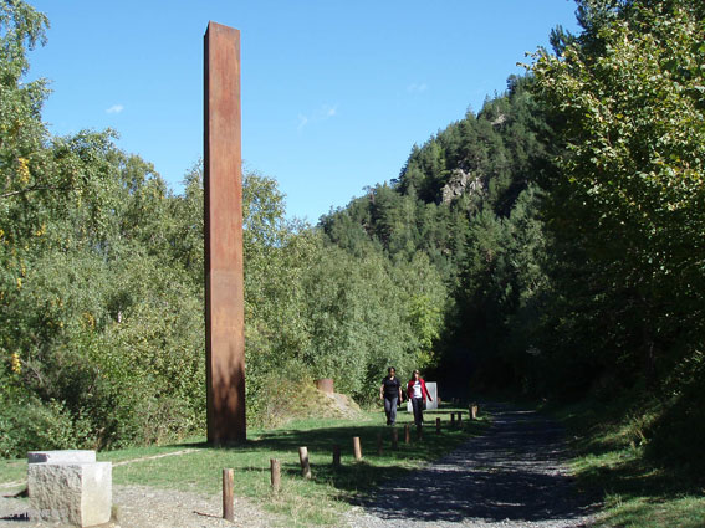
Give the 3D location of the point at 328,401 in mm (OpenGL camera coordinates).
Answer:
(-1045, -6098, -30610)

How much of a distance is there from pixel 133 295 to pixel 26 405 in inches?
360

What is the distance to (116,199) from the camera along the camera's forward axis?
63.7 feet

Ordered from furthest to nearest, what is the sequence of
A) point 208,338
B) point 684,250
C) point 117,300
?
point 117,300, point 208,338, point 684,250

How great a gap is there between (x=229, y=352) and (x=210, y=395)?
1.13 meters

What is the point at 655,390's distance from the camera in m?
18.6

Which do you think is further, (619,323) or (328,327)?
(328,327)

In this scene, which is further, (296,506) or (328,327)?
(328,327)

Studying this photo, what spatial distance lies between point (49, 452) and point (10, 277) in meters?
9.59

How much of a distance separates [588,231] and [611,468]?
469cm

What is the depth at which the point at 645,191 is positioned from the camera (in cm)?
1014

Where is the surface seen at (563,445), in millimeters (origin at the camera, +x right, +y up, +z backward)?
(5924, -5089, -19417)

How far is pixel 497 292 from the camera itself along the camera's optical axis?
75.9 metres

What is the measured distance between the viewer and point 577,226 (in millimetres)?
14465

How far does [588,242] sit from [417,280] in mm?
62555

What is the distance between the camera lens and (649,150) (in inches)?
429

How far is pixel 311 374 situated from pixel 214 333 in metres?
21.2

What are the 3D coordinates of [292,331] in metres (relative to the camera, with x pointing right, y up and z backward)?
(-2.80, -3.15, -32.53)

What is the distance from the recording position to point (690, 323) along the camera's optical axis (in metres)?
11.2

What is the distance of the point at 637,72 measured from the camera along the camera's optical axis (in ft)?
39.1

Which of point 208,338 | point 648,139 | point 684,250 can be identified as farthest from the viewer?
point 208,338

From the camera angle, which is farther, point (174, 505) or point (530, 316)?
point (530, 316)

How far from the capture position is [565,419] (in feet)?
96.2
